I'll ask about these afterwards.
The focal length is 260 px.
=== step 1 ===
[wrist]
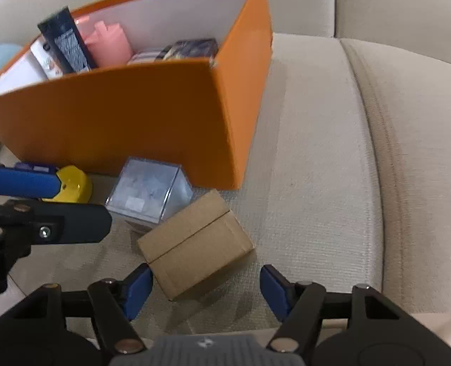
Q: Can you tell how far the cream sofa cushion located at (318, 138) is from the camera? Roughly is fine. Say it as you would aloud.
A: Twenty-three centimetres.
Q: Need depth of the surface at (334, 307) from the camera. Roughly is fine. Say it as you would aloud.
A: Eight centimetres.
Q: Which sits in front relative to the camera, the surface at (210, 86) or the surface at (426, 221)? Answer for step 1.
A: The surface at (210, 86).
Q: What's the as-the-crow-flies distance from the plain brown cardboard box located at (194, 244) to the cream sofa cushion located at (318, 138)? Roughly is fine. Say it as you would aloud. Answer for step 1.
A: Sixteen centimetres.
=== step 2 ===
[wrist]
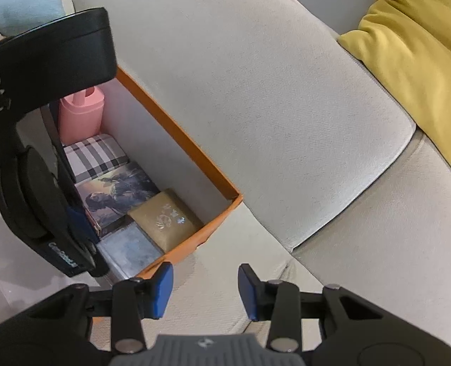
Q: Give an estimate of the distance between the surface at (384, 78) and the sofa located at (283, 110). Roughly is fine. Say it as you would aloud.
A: Seventeen centimetres.
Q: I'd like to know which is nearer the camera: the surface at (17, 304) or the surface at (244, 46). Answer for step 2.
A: The surface at (17, 304).
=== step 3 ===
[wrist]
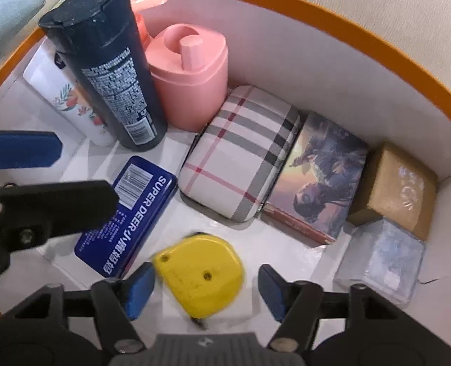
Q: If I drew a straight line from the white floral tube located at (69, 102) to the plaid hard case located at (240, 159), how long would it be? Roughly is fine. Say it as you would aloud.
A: Twelve centimetres.
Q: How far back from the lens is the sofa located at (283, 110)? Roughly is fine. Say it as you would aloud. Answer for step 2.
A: Thirty-eight centimetres.
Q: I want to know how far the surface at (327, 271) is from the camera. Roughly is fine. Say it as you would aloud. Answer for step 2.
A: Forty centimetres.
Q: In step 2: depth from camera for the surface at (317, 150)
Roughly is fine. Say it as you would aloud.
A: Thirty-seven centimetres.
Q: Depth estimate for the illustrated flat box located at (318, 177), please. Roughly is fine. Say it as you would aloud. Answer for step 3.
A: Eighteen centimetres.
